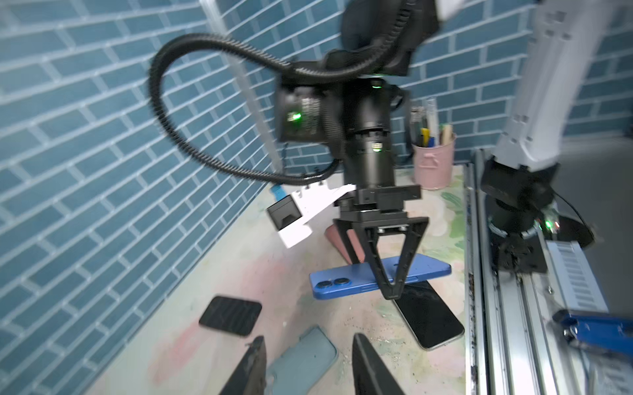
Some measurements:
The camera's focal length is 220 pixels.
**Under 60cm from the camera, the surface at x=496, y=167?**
yes

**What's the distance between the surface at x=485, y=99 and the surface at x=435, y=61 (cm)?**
16.2cm

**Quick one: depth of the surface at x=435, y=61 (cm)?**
56.6cm

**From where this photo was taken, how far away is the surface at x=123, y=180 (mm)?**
545mm

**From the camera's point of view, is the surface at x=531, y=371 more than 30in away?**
no

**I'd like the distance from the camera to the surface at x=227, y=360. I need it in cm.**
43.8cm

